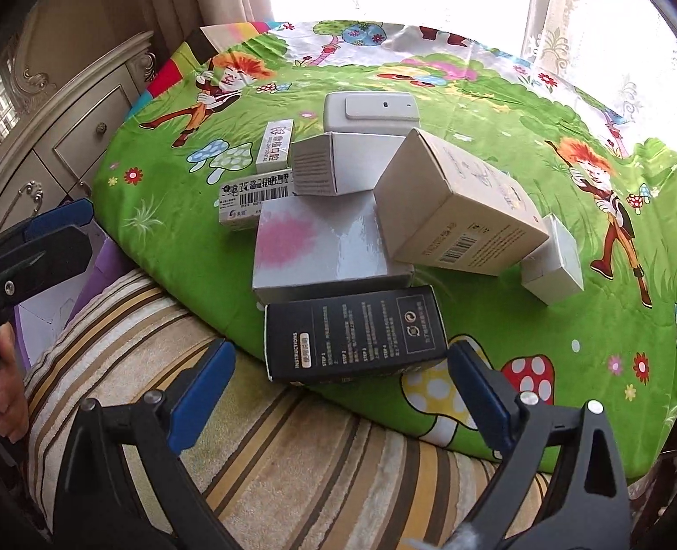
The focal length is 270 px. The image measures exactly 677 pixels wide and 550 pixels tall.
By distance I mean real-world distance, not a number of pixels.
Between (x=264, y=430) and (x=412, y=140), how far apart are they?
0.543ft

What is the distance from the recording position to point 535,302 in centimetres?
15.3

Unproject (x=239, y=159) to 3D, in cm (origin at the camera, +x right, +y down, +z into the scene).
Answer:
(-10.4, -11.9, 24.8)

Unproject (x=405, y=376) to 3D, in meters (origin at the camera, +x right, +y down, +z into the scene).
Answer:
(0.038, 0.058, 0.143)

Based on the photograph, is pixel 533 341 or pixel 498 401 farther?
pixel 533 341

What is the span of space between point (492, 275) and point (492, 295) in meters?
0.015

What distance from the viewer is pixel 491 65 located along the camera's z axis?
0.324 m

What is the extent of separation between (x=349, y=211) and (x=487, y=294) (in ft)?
0.351

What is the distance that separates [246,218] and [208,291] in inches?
2.39

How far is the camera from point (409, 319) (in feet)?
0.395

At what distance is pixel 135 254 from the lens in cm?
21.1

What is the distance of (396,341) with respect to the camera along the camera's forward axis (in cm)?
11.6

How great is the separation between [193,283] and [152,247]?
0.243 ft

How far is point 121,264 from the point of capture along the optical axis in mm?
238

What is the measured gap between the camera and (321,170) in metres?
0.143

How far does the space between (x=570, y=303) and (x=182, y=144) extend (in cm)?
46.2

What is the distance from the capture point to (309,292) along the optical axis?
0.142 meters

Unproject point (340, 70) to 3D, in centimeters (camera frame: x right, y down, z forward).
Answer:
(0.2, -35.3, 36.6)

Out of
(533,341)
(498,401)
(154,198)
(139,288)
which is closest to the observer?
(498,401)

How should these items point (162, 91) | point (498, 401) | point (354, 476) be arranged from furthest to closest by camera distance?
point (162, 91) > point (354, 476) > point (498, 401)

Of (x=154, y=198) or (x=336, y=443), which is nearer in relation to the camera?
(x=336, y=443)

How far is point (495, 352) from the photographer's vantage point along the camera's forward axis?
14.2 cm

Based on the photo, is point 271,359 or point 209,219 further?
point 209,219
